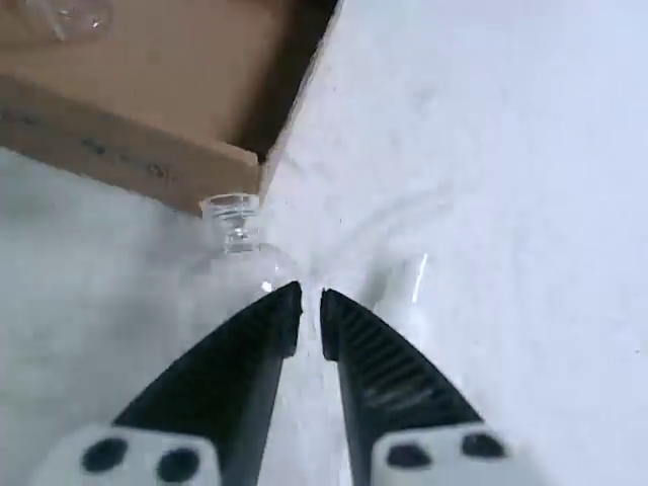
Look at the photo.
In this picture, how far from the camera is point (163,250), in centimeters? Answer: ~18.8 centimeters
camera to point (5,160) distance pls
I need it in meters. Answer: ~0.190 meters
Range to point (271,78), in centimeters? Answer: ~23.7 centimeters
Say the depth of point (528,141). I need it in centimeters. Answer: ~25.7 centimeters
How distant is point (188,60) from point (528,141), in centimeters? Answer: ~18.7 centimeters
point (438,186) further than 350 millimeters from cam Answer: no
